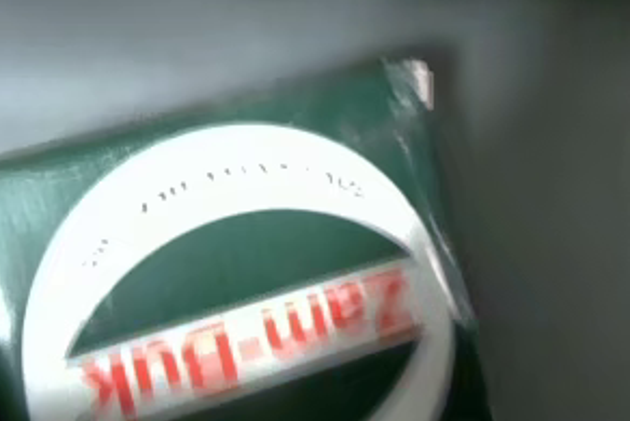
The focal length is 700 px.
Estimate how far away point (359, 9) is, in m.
0.117
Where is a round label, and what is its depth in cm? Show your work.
Pixel: (223, 173)
Endpoints: (22, 334), (452, 334)
Size in pixels = 452 - 22 = 430 px
Real size ≈ 5.6 cm
Distance from the camera = focal length * real size / size in pixels = 700 * 5.6 / 430 = 9.1 cm
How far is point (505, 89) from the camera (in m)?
0.129
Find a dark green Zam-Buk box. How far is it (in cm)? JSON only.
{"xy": [214, 275], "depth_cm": 9.0}
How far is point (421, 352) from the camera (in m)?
0.096
